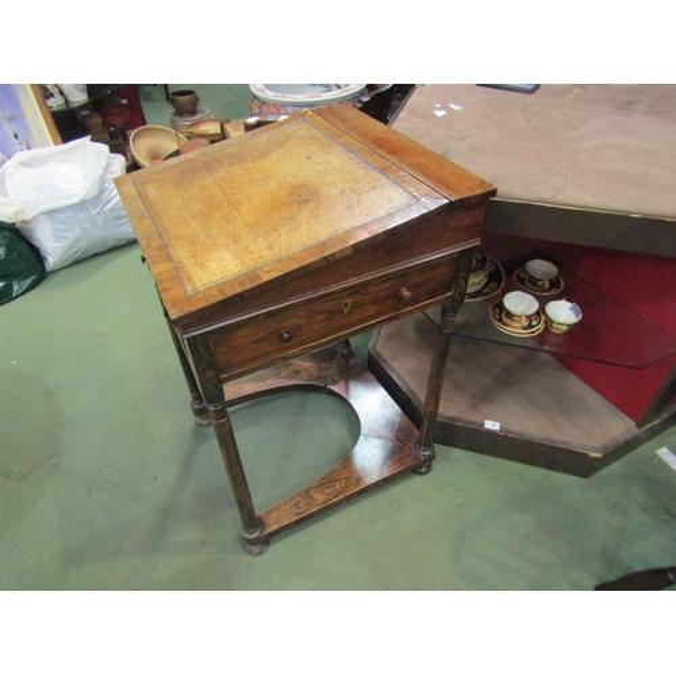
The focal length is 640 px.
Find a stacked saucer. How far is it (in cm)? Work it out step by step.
Position in the image: (484, 277)
Edge pixels: (479, 299), (487, 256)
Size in pixels = √((487 - 479)² + (299 - 256)²) = 44 px
True size ≈ 10.8 cm
Depth = focal length · true size / size in pixels = 640 · 10.8 / 44 = 157.1 cm
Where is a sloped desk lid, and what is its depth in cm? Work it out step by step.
Position in the image: (273, 204)
Edge pixels: (138, 237), (490, 185)
Size in pixels = √((490 - 138)² + (237 - 185)²) = 356 px
True size ≈ 63.9 cm
Depth = focal length · true size / size in pixels = 640 · 63.9 / 356 = 114.9 cm
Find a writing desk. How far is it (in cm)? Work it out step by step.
Position in the image: (307, 279)
Edge pixels: (303, 518), (307, 112)
Size in pixels = √((307 - 303)² + (518 - 112)²) = 406 px
True size ≈ 73.1 cm
Depth = focal length · true size / size in pixels = 640 · 73.1 / 406 = 115.2 cm
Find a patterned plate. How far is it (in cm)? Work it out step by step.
Position in the image: (517, 330)
Edge pixels: (491, 315), (544, 327)
Size in pixels = √((544 - 491)² + (327 - 315)²) = 54 px
True size ≈ 12.5 cm
Depth = focal length · true size / size in pixels = 640 · 12.5 / 54 = 148.1 cm
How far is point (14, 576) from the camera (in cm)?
142.7
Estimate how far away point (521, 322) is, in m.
1.462
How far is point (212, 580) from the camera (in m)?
1.417
